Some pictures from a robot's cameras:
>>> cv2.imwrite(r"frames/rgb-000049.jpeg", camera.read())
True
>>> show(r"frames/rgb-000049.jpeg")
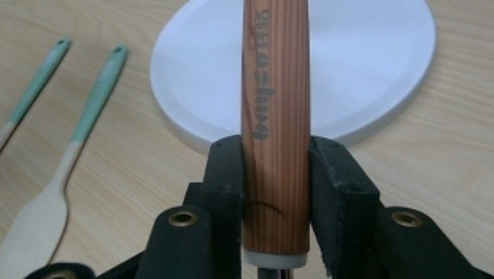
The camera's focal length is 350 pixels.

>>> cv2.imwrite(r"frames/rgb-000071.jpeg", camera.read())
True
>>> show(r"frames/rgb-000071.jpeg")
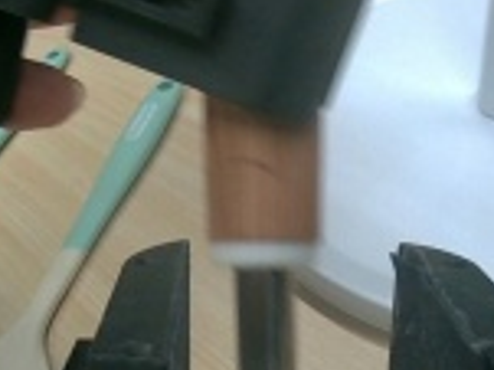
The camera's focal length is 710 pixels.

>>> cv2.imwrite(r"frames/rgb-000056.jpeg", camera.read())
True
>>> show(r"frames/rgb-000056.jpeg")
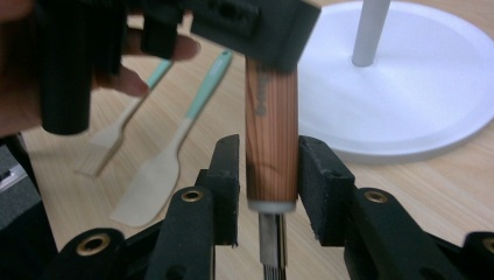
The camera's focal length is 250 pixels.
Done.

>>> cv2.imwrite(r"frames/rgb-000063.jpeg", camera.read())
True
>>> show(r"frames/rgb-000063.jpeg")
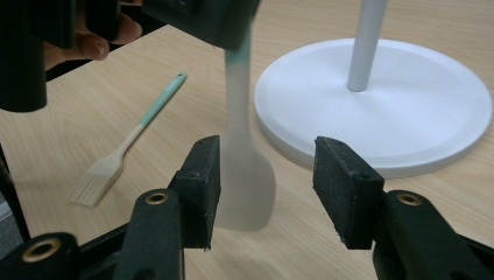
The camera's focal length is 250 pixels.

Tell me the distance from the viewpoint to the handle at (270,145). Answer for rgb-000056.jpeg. It's about 8.6 cm away.
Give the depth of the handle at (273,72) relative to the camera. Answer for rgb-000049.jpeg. 8.8 cm or so.
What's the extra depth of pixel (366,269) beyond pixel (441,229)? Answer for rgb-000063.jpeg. It's 9.4 cm farther away.
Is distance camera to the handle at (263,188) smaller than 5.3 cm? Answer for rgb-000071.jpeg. No.
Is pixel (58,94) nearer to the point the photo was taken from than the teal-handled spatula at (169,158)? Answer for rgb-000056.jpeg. Yes.
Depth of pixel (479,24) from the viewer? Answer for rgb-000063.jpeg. 31.9 cm.
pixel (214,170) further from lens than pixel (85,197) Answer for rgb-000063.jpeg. No.
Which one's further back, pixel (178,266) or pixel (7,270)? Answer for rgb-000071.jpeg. Pixel (7,270) is the farther one.
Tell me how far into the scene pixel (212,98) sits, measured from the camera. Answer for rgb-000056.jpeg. The depth is 25.9 cm.
